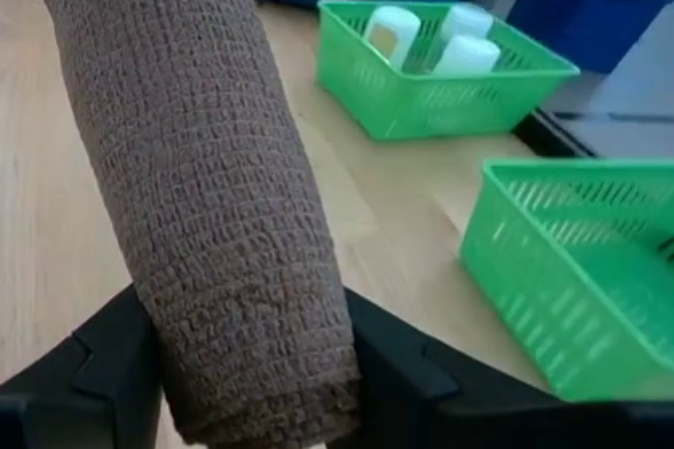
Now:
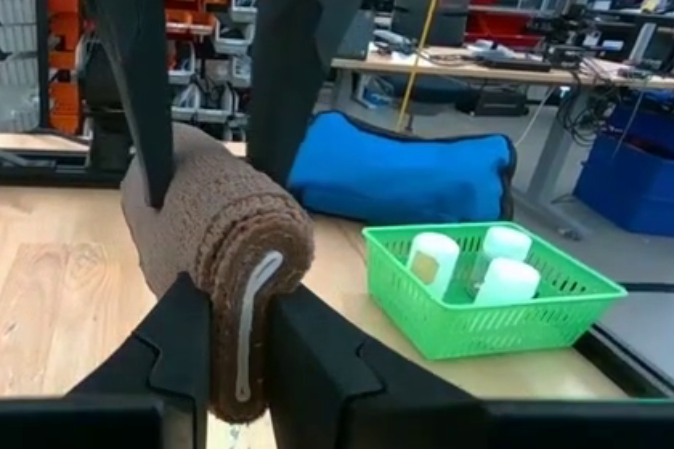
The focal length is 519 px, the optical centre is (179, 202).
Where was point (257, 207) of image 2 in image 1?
moved
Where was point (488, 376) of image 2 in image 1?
[432, 155]
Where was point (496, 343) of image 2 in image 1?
[444, 124]
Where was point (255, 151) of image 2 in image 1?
moved
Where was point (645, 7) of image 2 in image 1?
out of view
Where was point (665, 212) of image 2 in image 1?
[580, 44]
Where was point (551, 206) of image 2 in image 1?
hidden
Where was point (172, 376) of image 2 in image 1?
on the gripper
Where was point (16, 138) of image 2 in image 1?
out of view
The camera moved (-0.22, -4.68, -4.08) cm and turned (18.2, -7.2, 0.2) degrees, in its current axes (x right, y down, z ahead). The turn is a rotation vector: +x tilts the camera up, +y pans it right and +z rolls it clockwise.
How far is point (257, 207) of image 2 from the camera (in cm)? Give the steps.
Match in image 1: it moved, so can't triangulate
Depth ≈ 9.7 cm
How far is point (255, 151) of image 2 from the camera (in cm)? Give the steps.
Match in image 1: it moved, so can't triangulate
Depth ≈ 13.1 cm
